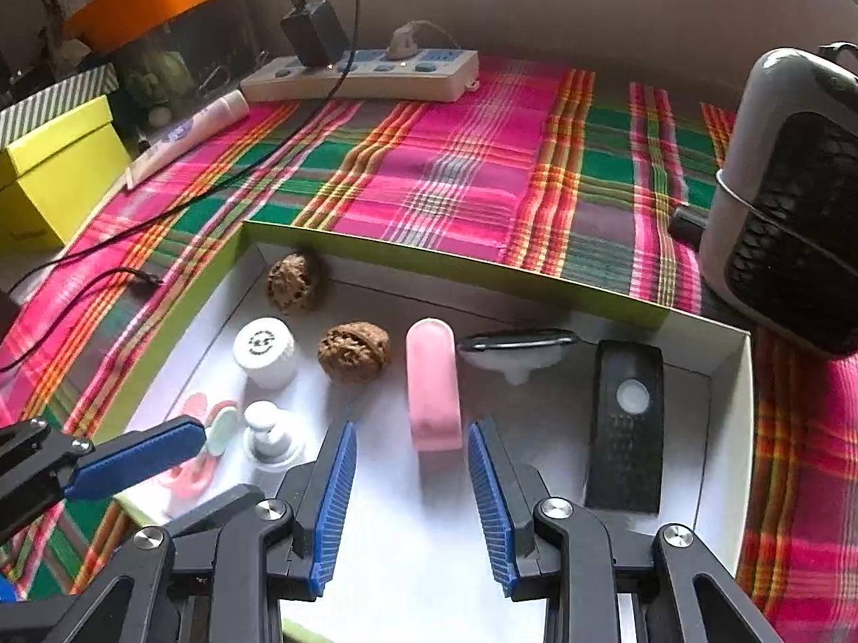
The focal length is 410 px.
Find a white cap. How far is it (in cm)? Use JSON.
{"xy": [263, 347], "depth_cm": 16.8}
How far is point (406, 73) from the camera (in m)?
0.305
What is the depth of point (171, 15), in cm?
30.4
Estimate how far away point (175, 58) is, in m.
0.367
